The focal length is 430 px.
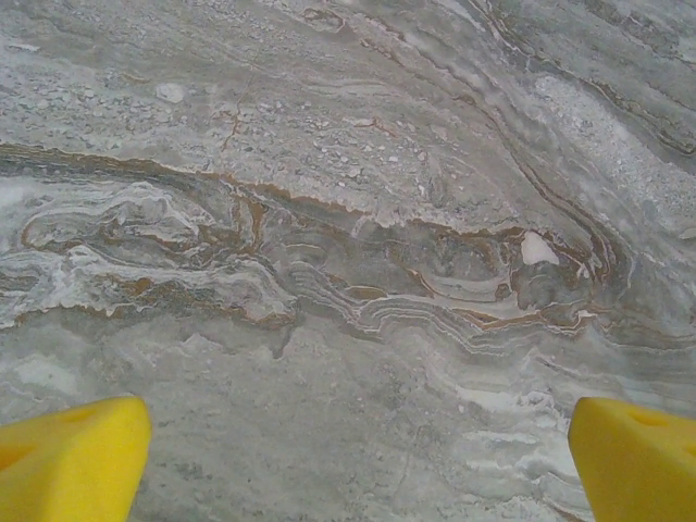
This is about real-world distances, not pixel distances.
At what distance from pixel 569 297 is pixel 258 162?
0.155 metres

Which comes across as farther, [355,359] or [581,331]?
[581,331]

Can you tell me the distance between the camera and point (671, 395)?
19.8cm

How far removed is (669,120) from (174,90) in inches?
12.46

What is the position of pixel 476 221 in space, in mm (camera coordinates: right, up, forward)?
(58, 19, 201)

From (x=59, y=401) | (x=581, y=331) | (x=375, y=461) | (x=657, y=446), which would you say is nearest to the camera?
(x=657, y=446)

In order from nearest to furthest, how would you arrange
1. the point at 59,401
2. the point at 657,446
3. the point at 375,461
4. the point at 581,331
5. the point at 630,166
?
the point at 657,446 < the point at 59,401 < the point at 375,461 < the point at 581,331 < the point at 630,166

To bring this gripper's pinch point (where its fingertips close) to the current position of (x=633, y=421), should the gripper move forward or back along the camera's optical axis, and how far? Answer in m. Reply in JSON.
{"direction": "back", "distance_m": 0.017}

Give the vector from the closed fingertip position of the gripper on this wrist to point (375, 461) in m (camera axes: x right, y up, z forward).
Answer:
(0.006, -0.033, 0.053)

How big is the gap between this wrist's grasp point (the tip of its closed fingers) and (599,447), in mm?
48

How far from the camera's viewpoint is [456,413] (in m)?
0.161

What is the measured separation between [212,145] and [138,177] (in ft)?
0.103

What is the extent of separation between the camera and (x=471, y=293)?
0.185 m

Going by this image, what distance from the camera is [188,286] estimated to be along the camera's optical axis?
0.148 meters

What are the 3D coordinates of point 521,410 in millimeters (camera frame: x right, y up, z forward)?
(68, -60, 171)

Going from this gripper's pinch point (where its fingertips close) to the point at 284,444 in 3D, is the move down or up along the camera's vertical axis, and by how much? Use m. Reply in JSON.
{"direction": "down", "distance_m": 0.024}

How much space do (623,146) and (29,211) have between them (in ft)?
1.008

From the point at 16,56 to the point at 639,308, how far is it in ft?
0.970

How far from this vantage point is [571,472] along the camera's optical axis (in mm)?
167

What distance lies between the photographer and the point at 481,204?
0.206 meters

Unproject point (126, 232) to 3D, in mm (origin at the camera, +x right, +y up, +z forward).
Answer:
(-79, 10, 148)

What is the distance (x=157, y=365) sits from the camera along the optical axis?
13.5 cm

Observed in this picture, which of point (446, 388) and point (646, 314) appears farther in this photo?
point (646, 314)

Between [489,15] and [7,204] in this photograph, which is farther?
[489,15]

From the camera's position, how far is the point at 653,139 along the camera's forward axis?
276 mm

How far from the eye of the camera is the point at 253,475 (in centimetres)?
13.2

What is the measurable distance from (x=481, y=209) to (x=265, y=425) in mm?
137
